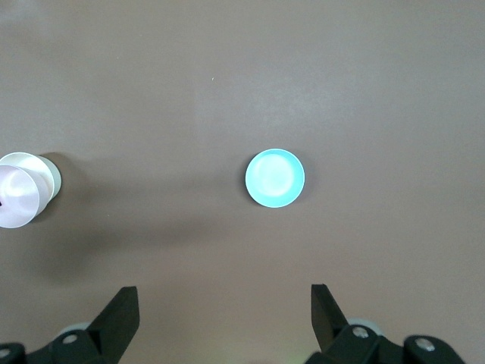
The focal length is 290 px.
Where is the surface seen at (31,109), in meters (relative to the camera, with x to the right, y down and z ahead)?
(-0.442, -0.153, 0.603)

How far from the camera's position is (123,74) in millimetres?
593

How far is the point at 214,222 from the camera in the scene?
64.9 centimetres

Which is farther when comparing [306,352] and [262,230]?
[306,352]

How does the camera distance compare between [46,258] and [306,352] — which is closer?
[46,258]

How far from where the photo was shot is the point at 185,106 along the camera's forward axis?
1.987 ft

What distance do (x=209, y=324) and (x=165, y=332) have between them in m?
0.107

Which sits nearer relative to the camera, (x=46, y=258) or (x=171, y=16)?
(x=171, y=16)

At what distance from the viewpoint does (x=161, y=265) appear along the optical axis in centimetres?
66.4

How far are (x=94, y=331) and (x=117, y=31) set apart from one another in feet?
2.035

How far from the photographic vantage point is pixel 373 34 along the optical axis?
586 millimetres

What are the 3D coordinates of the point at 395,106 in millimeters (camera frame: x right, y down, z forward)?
(317, -162, 610)

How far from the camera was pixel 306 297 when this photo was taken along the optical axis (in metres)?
0.680

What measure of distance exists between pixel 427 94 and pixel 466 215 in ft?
0.942

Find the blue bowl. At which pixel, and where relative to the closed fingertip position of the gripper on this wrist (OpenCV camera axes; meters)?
(274,177), offset (0.073, -0.073, 0.456)

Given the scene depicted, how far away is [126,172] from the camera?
2.058ft

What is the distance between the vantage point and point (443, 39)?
1.932 ft

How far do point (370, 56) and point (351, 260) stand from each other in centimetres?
44.1
